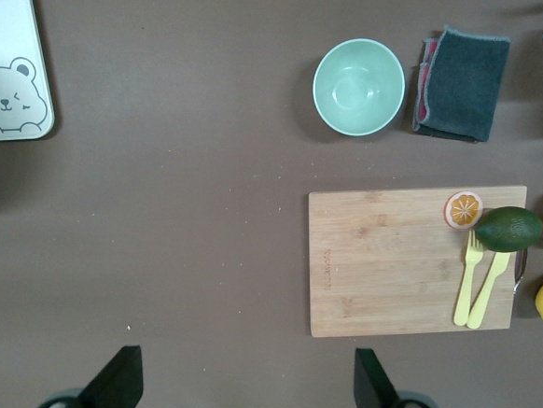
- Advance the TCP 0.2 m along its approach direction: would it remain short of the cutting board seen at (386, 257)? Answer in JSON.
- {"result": true}
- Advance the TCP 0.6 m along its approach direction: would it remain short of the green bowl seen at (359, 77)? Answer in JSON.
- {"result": false}
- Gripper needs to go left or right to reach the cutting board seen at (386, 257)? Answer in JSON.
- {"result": "right"}
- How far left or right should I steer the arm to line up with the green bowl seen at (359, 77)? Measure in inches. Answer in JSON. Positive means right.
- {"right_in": 5.2}
